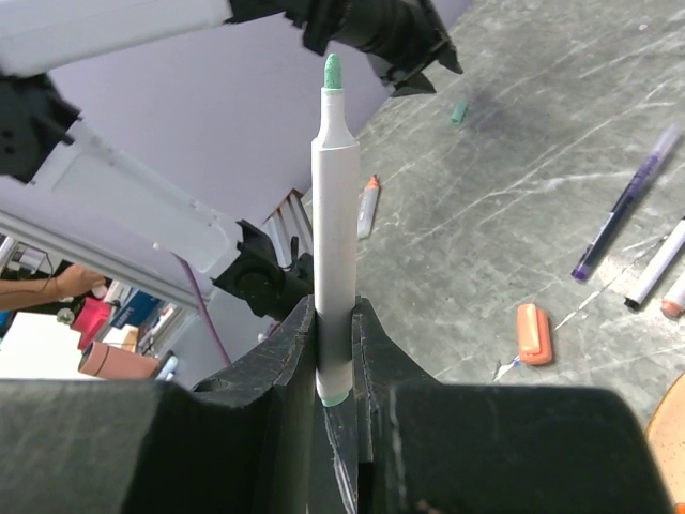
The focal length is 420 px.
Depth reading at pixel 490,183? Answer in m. 0.453
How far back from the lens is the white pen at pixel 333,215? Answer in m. 0.112
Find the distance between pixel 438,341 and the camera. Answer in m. 0.405
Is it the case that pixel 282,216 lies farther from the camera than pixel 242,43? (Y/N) Y.
